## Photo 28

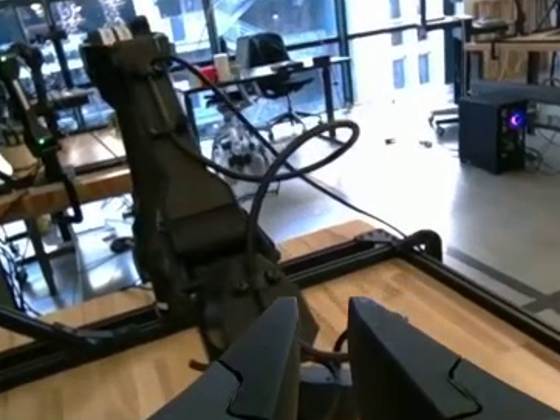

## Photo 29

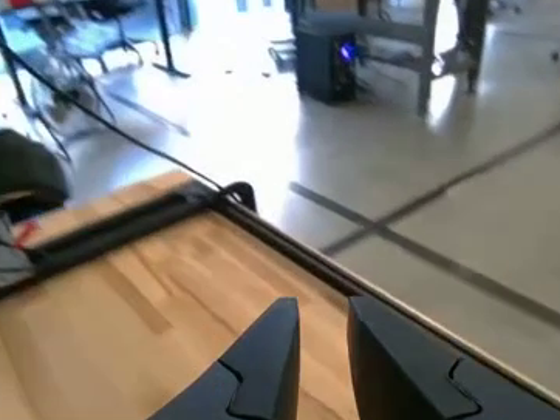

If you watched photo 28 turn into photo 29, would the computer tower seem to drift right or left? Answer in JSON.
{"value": "left"}
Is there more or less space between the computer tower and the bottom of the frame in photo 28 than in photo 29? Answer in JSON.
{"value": "less"}
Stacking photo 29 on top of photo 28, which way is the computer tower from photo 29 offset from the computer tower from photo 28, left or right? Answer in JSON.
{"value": "left"}
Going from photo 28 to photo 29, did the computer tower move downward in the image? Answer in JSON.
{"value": "no"}
